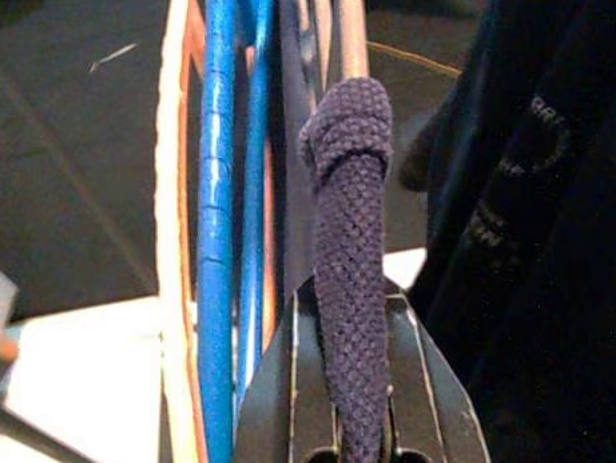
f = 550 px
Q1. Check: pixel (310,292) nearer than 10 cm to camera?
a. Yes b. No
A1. a

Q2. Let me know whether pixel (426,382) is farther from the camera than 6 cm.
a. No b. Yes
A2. b

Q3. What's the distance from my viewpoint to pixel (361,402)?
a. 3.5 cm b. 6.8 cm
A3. b

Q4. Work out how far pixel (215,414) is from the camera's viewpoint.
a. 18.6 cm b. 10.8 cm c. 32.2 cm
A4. b

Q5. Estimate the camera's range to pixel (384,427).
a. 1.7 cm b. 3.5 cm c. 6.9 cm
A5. c

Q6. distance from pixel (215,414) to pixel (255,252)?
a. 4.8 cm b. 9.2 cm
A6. a

